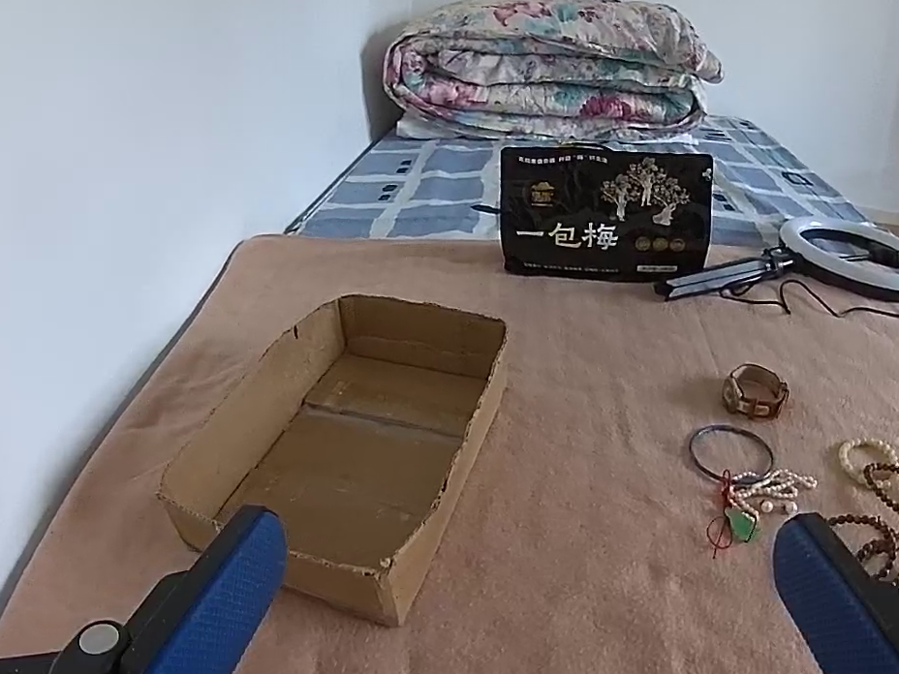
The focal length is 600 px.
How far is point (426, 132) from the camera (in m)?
1.267
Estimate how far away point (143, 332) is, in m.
0.516
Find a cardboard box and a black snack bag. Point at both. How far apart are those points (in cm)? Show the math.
Cardboard box: pixel (357, 426), depth ≈ 45.6 cm
Black snack bag: pixel (589, 212), depth ≈ 64.9 cm
Difference in the image plane ≈ 29.3 cm
Depth difference = 64.9 − 45.6 = 19.3 cm
Straight-line distance = √(difference in the image plane² + depth difference²) = √(29.3² + 19.3²) = 35.1 cm
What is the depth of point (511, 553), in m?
0.369
